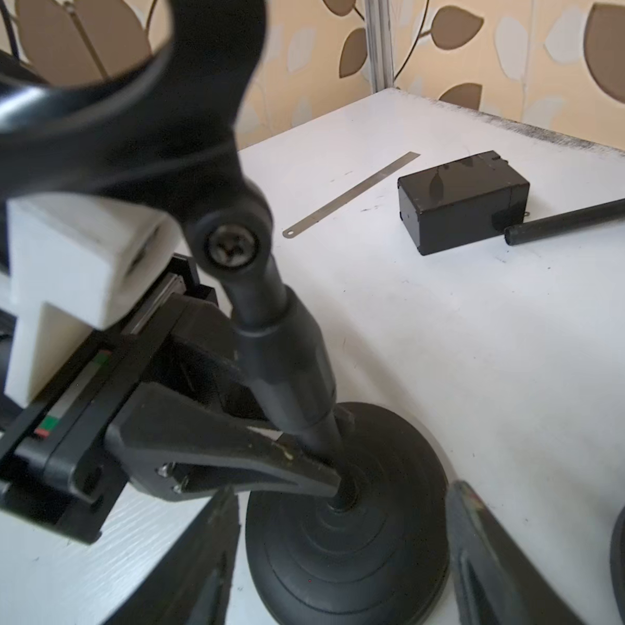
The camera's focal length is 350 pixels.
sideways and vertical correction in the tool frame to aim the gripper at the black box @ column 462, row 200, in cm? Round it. Move 11 centimetres to the right and 3 centimetres up.
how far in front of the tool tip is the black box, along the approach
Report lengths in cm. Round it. Close to 25 centimetres.
